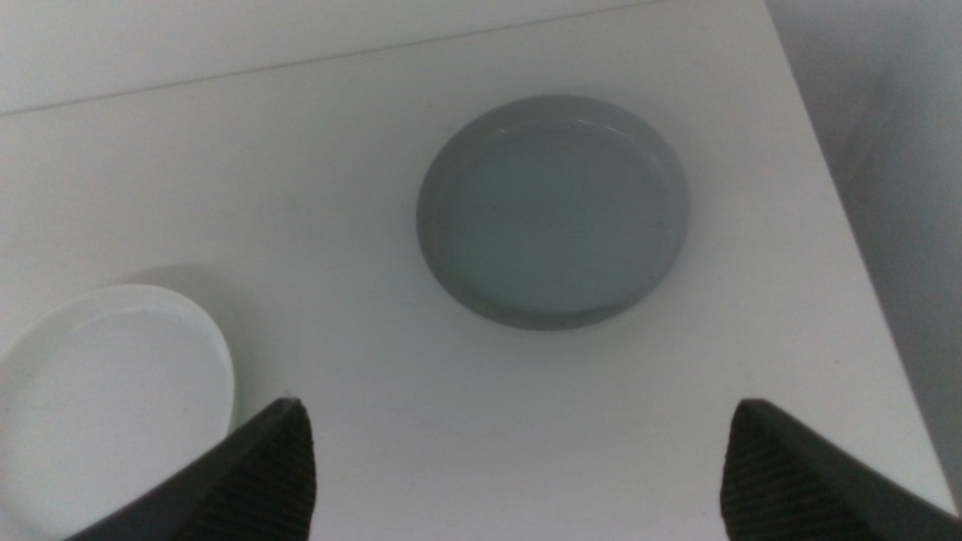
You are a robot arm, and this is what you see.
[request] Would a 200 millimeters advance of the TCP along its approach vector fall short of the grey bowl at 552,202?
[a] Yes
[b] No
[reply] a
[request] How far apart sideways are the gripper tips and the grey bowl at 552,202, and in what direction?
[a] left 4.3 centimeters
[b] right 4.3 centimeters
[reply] b
